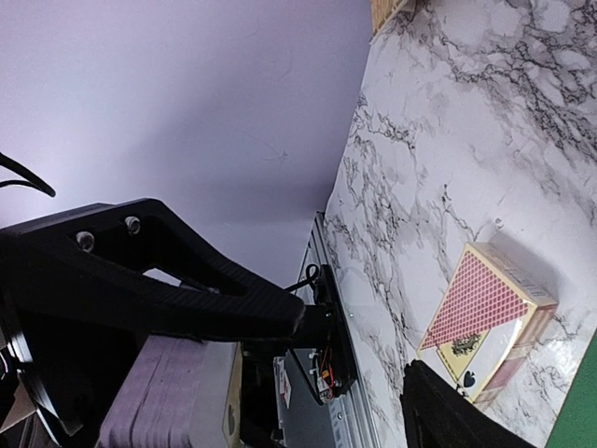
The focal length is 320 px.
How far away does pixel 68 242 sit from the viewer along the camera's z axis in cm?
7.2

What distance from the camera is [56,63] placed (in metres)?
0.366

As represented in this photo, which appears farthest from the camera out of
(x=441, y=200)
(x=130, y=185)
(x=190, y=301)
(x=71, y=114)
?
(x=130, y=185)

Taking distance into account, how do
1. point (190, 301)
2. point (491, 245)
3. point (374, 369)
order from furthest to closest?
point (374, 369), point (491, 245), point (190, 301)

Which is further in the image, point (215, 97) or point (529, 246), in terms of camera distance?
point (215, 97)

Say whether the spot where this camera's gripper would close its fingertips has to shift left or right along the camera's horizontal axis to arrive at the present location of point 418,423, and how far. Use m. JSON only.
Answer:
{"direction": "right", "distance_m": 0.038}

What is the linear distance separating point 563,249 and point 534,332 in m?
0.043

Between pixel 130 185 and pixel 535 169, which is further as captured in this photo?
pixel 130 185

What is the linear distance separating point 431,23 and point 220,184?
414 millimetres

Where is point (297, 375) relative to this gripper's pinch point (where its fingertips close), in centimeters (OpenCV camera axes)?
(1.1, 26.7, 52.0)

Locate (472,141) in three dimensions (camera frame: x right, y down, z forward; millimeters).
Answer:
(126, -55, 194)

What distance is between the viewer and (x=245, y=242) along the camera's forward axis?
2.077ft

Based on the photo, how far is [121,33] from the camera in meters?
0.363

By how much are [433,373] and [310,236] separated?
0.542 meters

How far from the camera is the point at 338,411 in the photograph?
37.3 centimetres

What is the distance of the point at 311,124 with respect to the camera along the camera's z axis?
1.605 feet

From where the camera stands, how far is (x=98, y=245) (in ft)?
0.277

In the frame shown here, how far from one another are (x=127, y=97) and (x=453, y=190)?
460mm

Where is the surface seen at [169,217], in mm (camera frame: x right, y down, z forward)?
(-44, -2, 110)

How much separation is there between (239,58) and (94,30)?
22.6cm

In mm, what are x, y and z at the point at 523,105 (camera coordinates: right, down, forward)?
(136, -67, 145)

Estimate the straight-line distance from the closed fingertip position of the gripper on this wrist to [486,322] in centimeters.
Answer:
11.4

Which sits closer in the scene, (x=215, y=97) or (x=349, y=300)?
(x=349, y=300)

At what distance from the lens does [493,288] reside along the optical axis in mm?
143

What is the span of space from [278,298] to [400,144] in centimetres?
26.4

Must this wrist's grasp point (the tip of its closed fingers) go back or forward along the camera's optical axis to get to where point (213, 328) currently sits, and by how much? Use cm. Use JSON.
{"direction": "back", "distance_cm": 2.4}

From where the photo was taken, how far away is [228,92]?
17.53 inches
